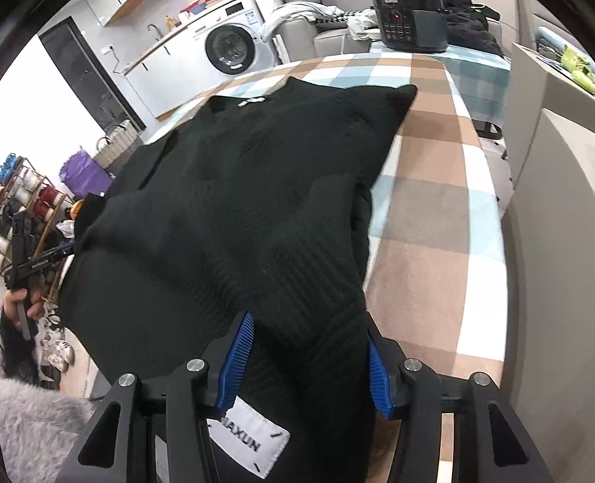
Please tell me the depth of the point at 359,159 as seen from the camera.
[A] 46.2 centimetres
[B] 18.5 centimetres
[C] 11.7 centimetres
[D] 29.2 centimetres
B

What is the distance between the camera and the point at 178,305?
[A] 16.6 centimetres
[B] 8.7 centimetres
A

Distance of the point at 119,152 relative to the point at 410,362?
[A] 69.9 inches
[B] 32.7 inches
A

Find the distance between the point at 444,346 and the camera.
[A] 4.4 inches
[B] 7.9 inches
A

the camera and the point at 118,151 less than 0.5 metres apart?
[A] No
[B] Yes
A

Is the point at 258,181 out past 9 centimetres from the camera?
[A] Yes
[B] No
A

